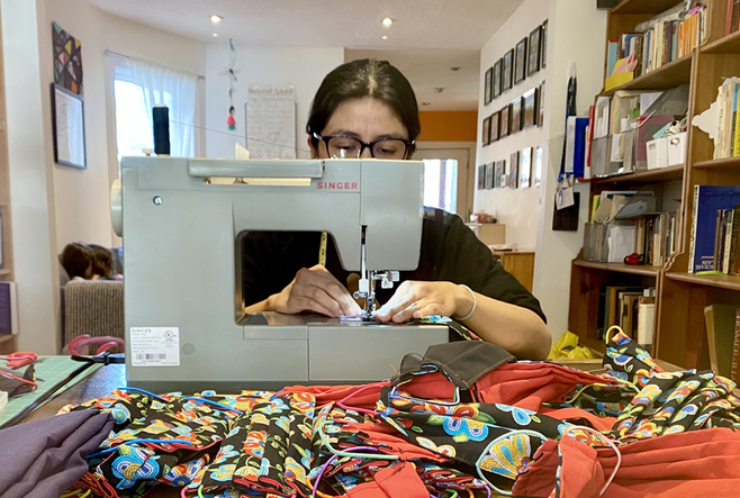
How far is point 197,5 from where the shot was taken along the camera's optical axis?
12.4ft

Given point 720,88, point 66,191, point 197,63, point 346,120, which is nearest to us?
point 346,120

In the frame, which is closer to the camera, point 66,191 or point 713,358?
point 713,358

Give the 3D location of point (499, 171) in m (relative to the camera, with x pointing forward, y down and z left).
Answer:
(4.18, -0.75, -1.25)

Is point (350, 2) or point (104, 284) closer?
point (104, 284)

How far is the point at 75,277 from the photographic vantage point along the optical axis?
2.71 m

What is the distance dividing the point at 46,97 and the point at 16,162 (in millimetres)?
398

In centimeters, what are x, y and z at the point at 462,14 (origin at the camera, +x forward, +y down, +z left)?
(378, -205, -81)

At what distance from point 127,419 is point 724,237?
2.08m

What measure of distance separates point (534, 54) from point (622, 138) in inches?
54.7

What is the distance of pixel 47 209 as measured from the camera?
7.97 feet

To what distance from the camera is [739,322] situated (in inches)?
65.7

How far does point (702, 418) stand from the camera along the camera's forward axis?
1.68 feet

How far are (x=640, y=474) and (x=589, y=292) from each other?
237 centimetres

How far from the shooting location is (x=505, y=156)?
4.04 metres

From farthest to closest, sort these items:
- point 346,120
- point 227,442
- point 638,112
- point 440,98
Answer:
point 440,98, point 638,112, point 346,120, point 227,442

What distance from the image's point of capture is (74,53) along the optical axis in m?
3.52

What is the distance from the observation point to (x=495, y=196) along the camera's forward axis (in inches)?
173

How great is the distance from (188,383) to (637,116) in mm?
2426

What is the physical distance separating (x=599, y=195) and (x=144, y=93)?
4236 mm

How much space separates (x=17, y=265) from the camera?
242 centimetres

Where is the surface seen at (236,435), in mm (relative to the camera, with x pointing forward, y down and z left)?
(518, 223, 159)

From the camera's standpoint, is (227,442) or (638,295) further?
(638,295)
